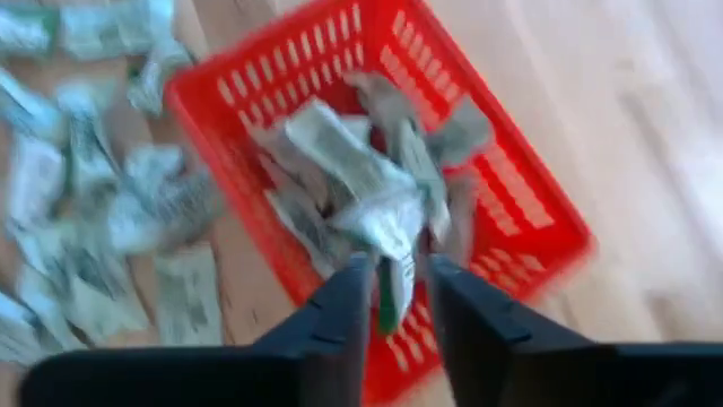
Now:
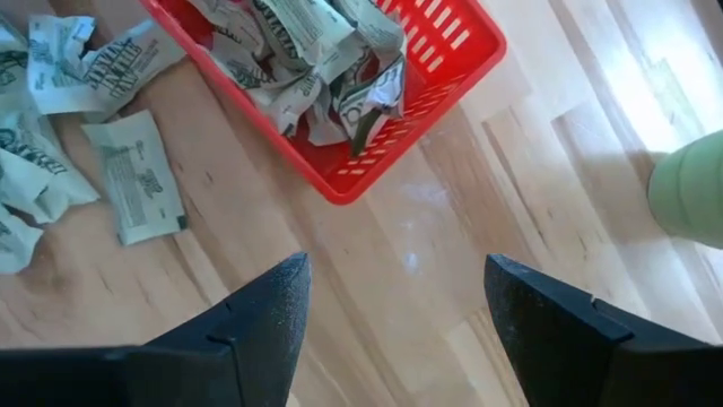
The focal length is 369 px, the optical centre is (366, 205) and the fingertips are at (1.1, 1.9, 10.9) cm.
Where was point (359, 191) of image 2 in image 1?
[401, 396]
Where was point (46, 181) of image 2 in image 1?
[106, 304]
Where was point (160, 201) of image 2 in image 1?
[202, 334]
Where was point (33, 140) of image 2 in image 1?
[106, 263]
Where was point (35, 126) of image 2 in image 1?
[110, 252]
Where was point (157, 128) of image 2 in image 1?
[215, 263]
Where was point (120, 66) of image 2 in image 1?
[192, 202]
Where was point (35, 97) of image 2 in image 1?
[113, 229]
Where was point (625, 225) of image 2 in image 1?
out of view
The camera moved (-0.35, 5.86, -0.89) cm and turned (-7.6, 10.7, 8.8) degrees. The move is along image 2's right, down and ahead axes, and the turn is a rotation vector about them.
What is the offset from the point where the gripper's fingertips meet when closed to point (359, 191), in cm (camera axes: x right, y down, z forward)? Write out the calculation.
In image 1: (401, 396)
Lens distortion: small
Corrected for the turn = (401, 396) rotated by (7.6, -10.7, -8.8) degrees = (356, 335)
Parallax in y = 335 − 191 = 144 px
Pixels from centre = 335 − 205 = 130 px
Depth = (focal length × move down − pixels from centre × move ahead) ÷ parallax = (369 × 5.86 − 130 × (-0.89)) ÷ 144 = (2162.34 − (-115.7)) ÷ 144 = 2278.04 ÷ 144 = 15.8 cm
Right of the camera = (x − centre x) × depth ÷ focal length = (359 − 366) × 15.8 ÷ 369 = -0.3 cm
Down from the camera = (y − centre y) × depth ÷ focal length = (191 − 205) × 15.8 ÷ 369 = -0.6 cm
Offset = (right, down, depth) − fingertips = (-0.3, -0.6, 15.8) − (1.1, 1.9, 10.9) = (-1.4, -2.5, 4.9) cm
Would the fingertips close on that exact spot? no
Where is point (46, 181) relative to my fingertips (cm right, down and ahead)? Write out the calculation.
In image 1: (106, 304)
Lens distortion: small
Corrected for the turn = (106, 304) rotated by (7.6, -10.7, -8.8) degrees = (17, 313)
Parallax in y = 313 − 181 = 132 px
Pixels from centre = 313 − 205 = 108 px
Depth = (focal length × move down − pixels from centre × move ahead) ÷ parallax = (369 × 5.86 − 108 × (-0.89)) ÷ 132 = (2162.34 − (-96.12)) ÷ 132 = 2258.46 ÷ 132 = 17.1 cm
Right of the camera ≈ -15.1 cm
Down from the camera ≈ -1.1 cm
Offset = (right, down, depth) − fingertips = (-15.1, -1.1, 17.1) − (1.1, 1.9, 10.9) = (-16.2, -3.0, 6.2) cm
Would the fingertips close on that exact spot? no
